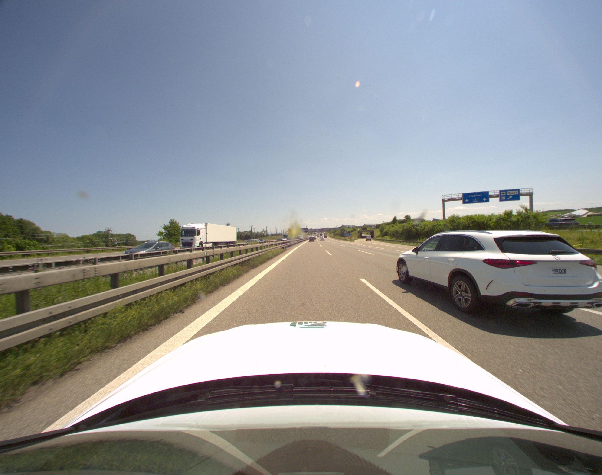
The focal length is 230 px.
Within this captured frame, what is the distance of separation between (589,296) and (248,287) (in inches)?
263

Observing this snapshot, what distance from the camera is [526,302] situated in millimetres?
3151

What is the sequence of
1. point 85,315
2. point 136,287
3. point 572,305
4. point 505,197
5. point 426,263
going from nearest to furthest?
1. point 572,305
2. point 85,315
3. point 136,287
4. point 426,263
5. point 505,197

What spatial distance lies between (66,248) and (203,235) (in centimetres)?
1432

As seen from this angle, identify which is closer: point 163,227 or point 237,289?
point 237,289

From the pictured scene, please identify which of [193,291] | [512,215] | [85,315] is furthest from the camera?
[512,215]

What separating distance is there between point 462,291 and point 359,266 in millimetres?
7151

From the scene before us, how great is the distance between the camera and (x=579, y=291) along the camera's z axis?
267cm

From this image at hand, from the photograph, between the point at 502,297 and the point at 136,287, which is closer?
the point at 502,297

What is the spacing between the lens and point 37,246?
26539 mm

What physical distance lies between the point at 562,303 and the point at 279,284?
6.09 meters

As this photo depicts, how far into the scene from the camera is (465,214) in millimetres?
31647

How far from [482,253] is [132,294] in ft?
21.5

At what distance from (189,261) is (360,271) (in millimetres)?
6721

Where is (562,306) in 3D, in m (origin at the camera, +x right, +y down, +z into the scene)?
(3.16, 0.85, 2.76)

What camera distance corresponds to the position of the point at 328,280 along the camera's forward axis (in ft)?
26.1

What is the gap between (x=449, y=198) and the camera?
5311 centimetres

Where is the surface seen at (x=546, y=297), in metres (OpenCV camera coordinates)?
(3.12, 0.79, 2.92)

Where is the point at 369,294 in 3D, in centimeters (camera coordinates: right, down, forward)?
(171, 154, 602)

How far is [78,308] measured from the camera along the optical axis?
124 inches

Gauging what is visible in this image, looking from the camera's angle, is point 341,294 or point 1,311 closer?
point 1,311

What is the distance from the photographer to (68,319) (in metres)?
2.91

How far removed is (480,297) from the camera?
4.05m
